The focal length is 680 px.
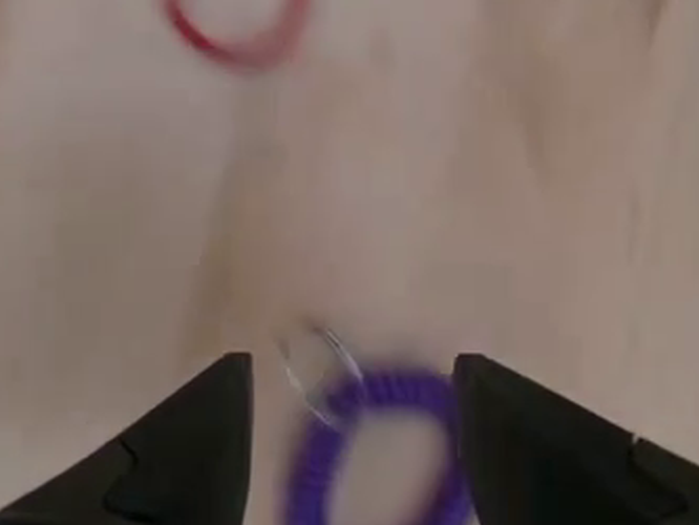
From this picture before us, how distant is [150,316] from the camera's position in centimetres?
13.0

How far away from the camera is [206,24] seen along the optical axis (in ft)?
0.422

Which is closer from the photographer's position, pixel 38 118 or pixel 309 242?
pixel 38 118

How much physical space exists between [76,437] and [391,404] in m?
0.066

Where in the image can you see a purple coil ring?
(378, 496)

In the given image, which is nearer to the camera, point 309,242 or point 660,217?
point 309,242

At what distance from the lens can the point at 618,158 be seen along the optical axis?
16.6 cm

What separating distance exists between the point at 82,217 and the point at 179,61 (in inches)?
1.36

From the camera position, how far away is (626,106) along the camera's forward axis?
0.165 m

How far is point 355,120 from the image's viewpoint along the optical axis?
0.141 meters

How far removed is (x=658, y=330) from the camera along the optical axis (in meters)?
0.175

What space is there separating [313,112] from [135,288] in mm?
50

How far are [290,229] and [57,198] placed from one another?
1.79 inches

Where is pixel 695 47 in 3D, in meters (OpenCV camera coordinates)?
(0.083, -0.052, 0.171)

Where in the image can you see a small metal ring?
(322, 368)

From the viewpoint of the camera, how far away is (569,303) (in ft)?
0.541

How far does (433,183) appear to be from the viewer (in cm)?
14.9

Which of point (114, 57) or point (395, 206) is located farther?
point (395, 206)

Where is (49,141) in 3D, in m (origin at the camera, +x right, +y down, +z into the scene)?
(-0.055, -0.022, 0.120)
